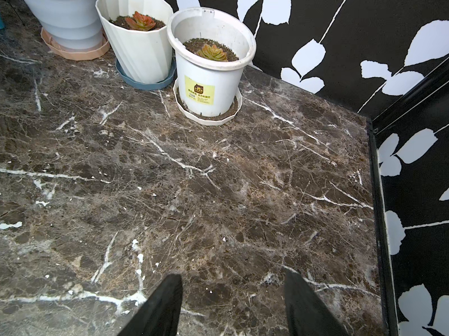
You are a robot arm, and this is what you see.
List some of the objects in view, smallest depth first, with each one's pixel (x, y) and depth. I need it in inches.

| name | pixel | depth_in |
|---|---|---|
| white flower pot | [208, 88] | 14.7 |
| green succulent plant | [213, 53] | 14.7 |
| white flower pot | [145, 57] | 14.9 |
| white flower pot | [75, 25] | 15.0 |
| green succulent plant | [140, 22] | 15.2 |
| blue plastic object | [169, 79] | 17.9 |

